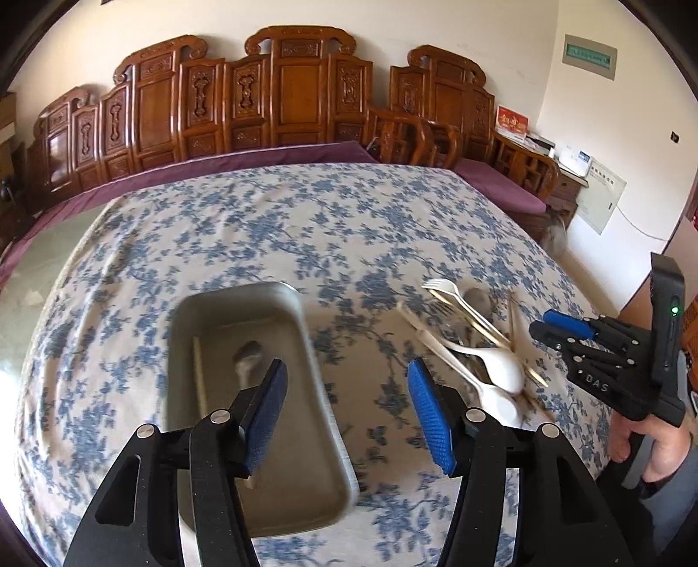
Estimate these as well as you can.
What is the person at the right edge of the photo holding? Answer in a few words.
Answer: A black hand-held gripper
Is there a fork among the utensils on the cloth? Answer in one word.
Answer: Yes
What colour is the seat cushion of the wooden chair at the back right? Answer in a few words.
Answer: Purple
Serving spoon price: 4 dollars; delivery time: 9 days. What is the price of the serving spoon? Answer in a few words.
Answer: 4 dollars
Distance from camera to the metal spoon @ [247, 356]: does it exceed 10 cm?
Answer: yes
